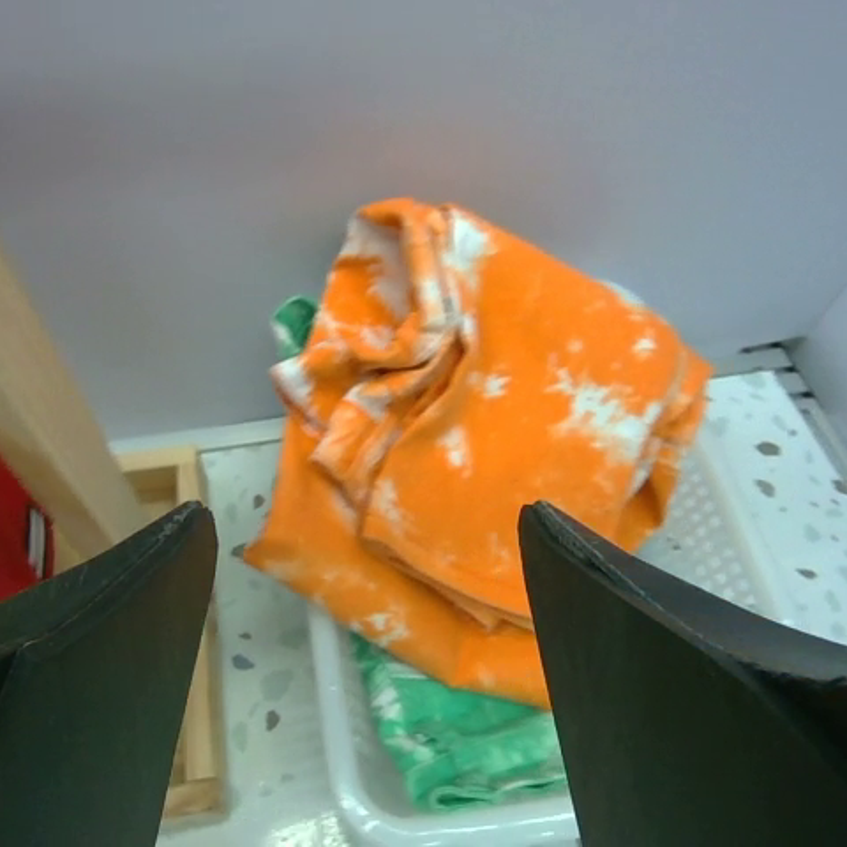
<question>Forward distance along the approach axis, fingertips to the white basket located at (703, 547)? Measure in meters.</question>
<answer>0.144 m.</answer>
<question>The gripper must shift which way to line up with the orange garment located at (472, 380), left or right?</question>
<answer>right</answer>
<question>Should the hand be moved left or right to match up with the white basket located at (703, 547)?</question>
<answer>Right.</answer>
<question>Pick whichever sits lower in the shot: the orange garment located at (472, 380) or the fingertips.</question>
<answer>The fingertips.</answer>
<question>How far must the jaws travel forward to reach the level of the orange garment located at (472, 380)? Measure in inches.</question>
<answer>Approximately 8.2 in.</answer>
